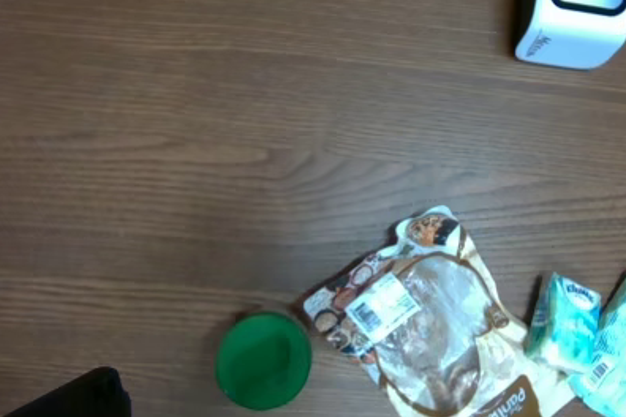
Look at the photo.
If I want to set a napkin beside the teal packet at <565, 321> on the side away from the green lid, which side of the teal packet at <565, 321> is that in the image, left or right?
=> right
Quick one: tapping the green lid to move it farther from the teal packet at <565, 321>. right or left side, as seen in the image?
=> right
